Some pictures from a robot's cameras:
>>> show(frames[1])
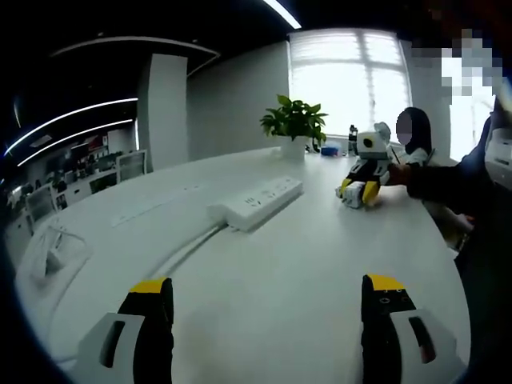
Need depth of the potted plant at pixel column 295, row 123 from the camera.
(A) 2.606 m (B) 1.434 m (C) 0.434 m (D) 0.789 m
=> (D)
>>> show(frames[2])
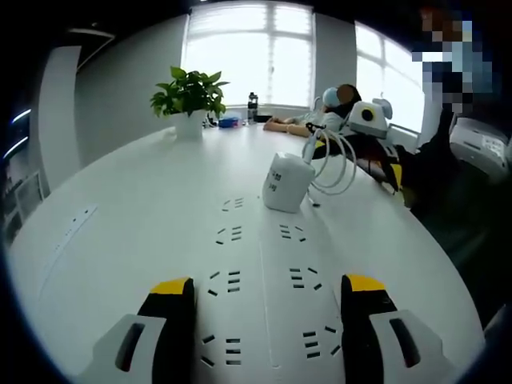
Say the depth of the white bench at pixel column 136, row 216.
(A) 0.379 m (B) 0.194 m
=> (B)
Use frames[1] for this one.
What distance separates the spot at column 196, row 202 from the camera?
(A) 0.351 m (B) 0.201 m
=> (A)
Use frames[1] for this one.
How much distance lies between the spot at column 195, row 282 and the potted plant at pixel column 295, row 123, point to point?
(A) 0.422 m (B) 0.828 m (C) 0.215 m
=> (B)
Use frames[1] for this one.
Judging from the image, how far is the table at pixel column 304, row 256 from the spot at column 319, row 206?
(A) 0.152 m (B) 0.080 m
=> (A)
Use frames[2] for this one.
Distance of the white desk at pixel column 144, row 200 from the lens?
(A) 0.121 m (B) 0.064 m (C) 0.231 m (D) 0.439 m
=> (C)
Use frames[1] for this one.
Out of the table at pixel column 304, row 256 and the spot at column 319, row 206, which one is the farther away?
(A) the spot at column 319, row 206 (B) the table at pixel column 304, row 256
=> (A)
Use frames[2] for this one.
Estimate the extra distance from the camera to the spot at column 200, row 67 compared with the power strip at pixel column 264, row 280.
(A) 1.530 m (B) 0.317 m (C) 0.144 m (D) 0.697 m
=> (A)
